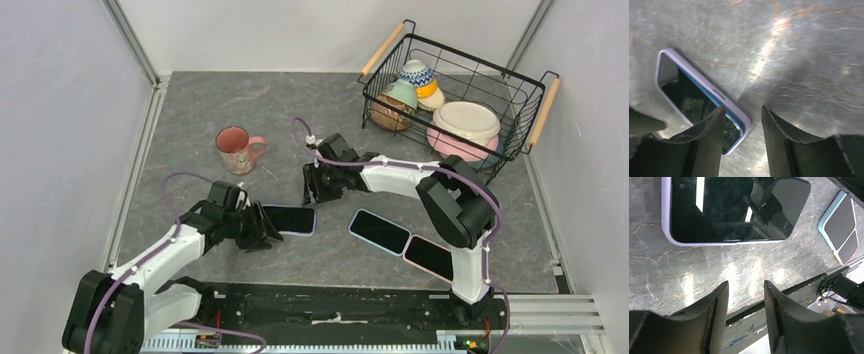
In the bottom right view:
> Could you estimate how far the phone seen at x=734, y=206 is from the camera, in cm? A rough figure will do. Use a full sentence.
The camera is separated from the phone seen at x=734, y=206 by 13 cm.
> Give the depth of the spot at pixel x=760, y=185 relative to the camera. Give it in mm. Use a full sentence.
The spot at pixel x=760, y=185 sits 139 mm from the camera.
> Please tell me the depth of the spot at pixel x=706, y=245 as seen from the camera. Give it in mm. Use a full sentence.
The camera sees the spot at pixel x=706, y=245 at a depth of 149 mm.
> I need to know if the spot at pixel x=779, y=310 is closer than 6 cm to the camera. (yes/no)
No
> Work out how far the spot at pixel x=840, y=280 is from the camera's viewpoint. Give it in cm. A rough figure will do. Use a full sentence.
From the viewpoint of this photo, the spot at pixel x=840, y=280 is 47 cm away.
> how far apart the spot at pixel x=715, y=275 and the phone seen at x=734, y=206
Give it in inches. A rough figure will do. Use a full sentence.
The Euclidean distance from the spot at pixel x=715, y=275 to the phone seen at x=734, y=206 measures 3 in.
